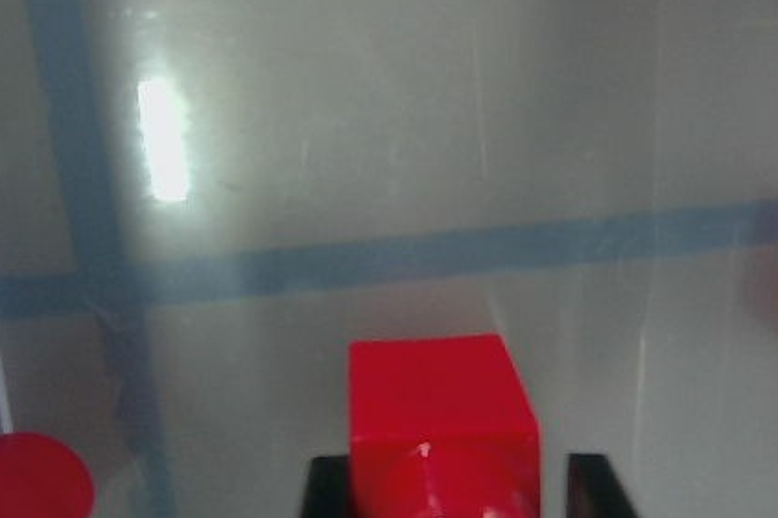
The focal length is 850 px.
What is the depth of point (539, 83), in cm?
16.6
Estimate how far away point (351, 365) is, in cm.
16.2
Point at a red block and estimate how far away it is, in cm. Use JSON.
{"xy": [443, 493], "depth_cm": 12.5}
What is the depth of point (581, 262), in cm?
17.6
